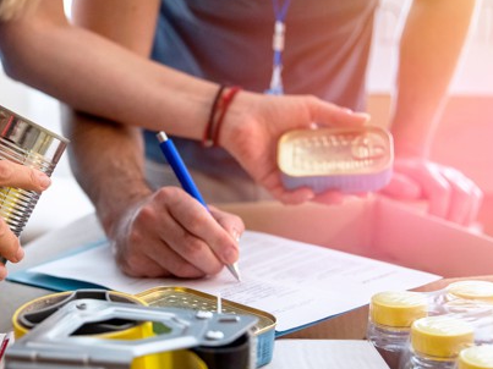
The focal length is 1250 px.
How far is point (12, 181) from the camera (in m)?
0.666
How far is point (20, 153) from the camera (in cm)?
66.6
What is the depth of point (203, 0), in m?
1.185
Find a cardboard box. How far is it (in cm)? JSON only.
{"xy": [416, 253], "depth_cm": 99.2}
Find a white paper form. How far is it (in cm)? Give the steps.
Position in the image: (266, 279)
Opposite edges: (34, 268), (438, 279)
Apparent span = √((438 − 34)² + (279 − 268)²) = 404 px
True span ≈ 28.2 cm
Distance from the camera = focal length × true span / apparent span = 1250 × 28.2 / 404 = 87.3 cm
